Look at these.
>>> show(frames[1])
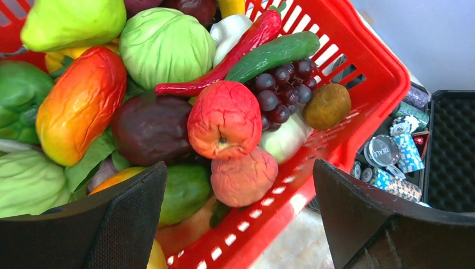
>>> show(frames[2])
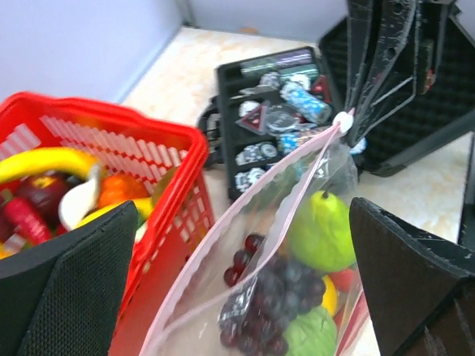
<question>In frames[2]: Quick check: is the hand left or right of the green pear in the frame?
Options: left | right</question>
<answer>left</answer>
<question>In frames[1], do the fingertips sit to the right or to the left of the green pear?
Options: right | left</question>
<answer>right</answer>
